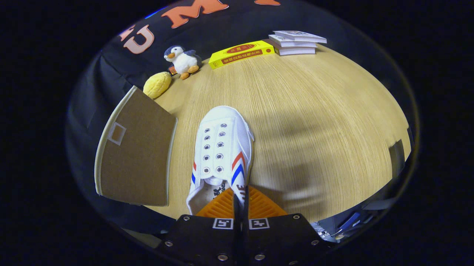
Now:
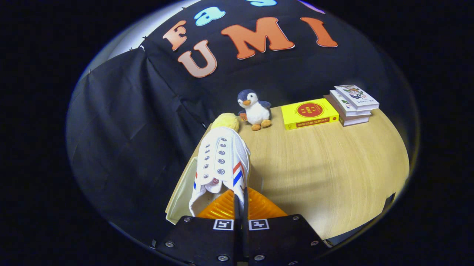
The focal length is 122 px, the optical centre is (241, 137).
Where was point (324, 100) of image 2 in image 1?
[260, 41]
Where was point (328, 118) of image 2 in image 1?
[259, 50]
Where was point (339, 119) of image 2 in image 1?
[275, 51]
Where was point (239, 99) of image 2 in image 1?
[165, 55]
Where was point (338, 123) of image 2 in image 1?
[274, 54]
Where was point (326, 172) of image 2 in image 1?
[254, 96]
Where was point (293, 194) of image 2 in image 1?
hidden
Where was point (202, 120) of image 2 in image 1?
hidden
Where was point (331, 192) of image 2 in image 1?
[264, 119]
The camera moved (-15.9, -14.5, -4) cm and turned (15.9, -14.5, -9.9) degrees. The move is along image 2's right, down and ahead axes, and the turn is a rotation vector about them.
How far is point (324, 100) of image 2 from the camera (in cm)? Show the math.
Same point in image 1: (260, 41)
Lens distortion: too large to triangulate
Estimated depth ≈ 50.4 cm
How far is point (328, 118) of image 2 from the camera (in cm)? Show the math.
Same point in image 1: (259, 50)
Lens distortion: too large to triangulate
Estimated depth ≈ 41.7 cm
